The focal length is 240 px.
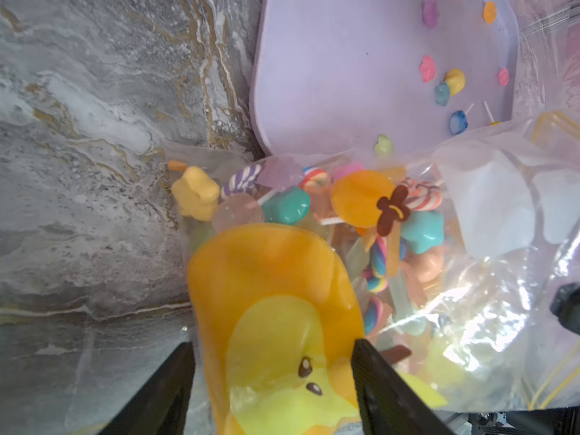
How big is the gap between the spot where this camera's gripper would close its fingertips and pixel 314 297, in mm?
25

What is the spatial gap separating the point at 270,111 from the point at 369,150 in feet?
0.30

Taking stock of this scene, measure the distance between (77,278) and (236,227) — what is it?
0.07 meters

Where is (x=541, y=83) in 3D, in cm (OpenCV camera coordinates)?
(46.5, -23.3, 48.0)

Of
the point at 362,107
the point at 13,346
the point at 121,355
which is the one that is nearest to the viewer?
the point at 13,346

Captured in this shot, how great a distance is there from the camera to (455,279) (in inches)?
4.33

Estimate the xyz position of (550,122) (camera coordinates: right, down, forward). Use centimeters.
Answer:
(12.5, -4.3, 12.5)

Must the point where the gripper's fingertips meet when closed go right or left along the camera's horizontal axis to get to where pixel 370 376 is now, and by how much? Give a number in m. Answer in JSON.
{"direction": "right", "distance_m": 0.032}

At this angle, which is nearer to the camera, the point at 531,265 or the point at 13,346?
the point at 13,346

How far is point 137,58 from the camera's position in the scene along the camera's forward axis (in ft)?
0.33

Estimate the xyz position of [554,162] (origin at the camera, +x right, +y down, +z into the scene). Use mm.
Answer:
(114, -23, 113)

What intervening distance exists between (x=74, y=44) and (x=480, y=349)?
0.21m

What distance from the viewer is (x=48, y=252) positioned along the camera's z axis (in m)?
0.09

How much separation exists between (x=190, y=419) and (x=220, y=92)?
16.0 cm

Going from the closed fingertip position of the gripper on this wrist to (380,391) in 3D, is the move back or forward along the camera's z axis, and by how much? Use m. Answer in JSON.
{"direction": "back", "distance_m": 0.020}

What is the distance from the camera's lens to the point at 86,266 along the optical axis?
0.10m

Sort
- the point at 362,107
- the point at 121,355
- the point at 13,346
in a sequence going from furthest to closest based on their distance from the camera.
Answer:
the point at 362,107, the point at 121,355, the point at 13,346

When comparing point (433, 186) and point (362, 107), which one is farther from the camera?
point (362, 107)

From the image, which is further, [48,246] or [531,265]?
[531,265]

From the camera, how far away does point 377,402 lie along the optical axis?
3.09 inches

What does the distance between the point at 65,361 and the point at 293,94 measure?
164 millimetres

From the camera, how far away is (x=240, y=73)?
0.13m

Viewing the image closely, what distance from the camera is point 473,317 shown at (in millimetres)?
115

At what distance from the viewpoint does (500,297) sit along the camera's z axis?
115 millimetres

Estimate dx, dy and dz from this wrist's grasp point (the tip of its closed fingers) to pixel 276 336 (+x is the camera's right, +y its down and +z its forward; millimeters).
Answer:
(0, -5, 2)

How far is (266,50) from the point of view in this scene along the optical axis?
0.13 metres

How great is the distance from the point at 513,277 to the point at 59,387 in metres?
0.20
